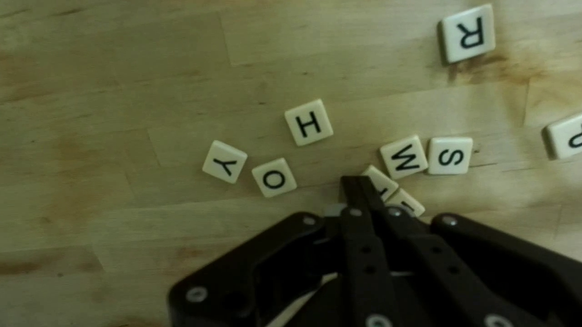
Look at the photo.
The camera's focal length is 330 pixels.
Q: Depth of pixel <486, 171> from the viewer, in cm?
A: 16.7 centimetres
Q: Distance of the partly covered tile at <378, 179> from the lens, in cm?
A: 16.9 centimetres
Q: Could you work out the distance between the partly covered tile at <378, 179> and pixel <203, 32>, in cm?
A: 10.8 centimetres
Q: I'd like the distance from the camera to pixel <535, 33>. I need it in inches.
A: 5.4 inches
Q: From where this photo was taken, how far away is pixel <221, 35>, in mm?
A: 147 millimetres
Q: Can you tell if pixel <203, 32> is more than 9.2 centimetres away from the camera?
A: yes
